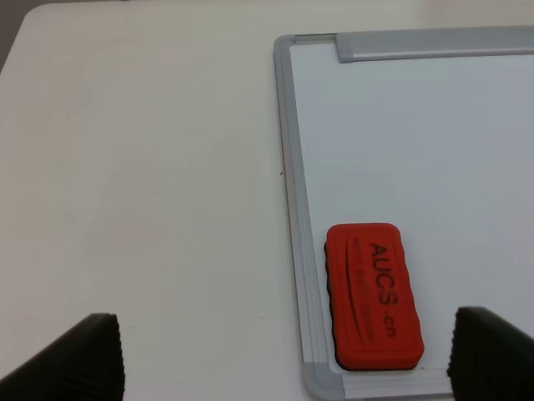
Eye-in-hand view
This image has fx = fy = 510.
* **physical length of the eraser (m):** 0.108
* **measured depth of the eraser (m):** 0.348
* **true width of the eraser (m):** 0.057
